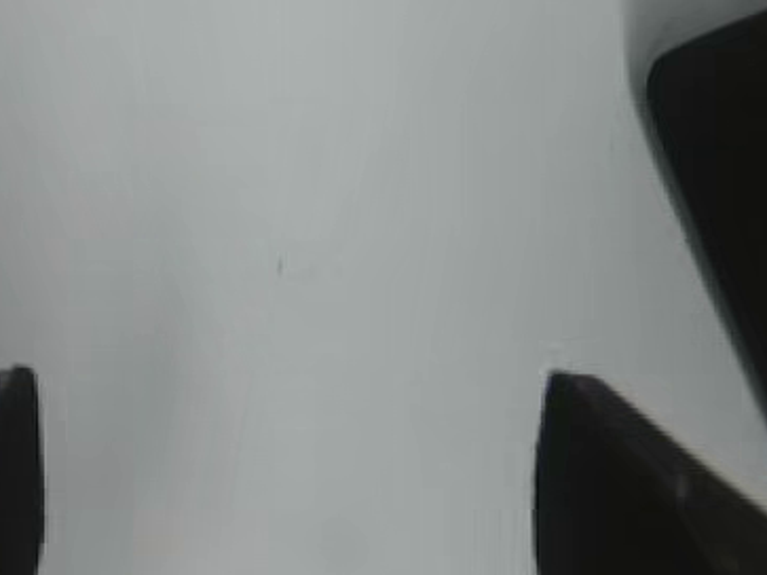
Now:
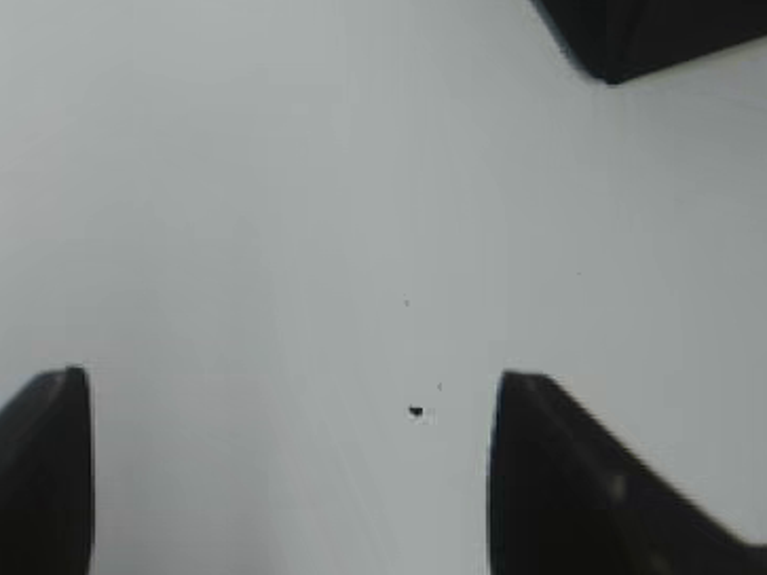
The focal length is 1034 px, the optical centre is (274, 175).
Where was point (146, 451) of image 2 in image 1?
out of view
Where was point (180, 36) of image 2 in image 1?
[332, 514]
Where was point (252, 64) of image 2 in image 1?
[426, 562]
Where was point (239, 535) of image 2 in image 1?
out of view
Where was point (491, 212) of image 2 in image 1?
out of view
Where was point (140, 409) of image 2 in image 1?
out of view
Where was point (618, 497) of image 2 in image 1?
on the gripper
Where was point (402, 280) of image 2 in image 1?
out of view
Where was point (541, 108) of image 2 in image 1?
out of view
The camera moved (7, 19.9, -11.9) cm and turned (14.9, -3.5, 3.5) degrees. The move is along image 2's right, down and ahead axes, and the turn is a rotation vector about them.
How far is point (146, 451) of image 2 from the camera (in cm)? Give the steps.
Match in image 1: out of view, so can't triangulate
Depth by eye ≈ 28.8 cm
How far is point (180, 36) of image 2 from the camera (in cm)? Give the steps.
Match in image 1: (332, 514)
Lens distortion: small
Corrected for the turn = (332, 514) rotated by (-14.9, 3.5, -3.5) degrees = (441, 844)
Parallax in y = 844 − 36 = 808 px
Pixels from centre = 844 − 175 = 669 px
Depth = (focal length × move down − pixels from centre × move ahead) ÷ parallax = (1034 × 19.9 − 669 × (-11.9)) ÷ 808 = (20576.6 − (-7961.1)) ÷ 808 = 28537.7 ÷ 808 = 35.3 cm
